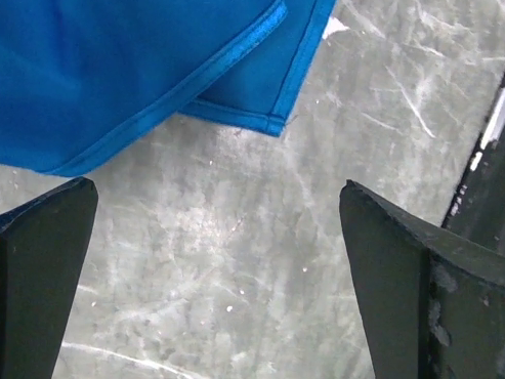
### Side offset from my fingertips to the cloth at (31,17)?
Estimate: 0.065 m to the left.

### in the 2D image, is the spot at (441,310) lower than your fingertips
Yes.

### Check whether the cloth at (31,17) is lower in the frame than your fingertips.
No.

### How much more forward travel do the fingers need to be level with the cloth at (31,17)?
Looks like 0.048 m.

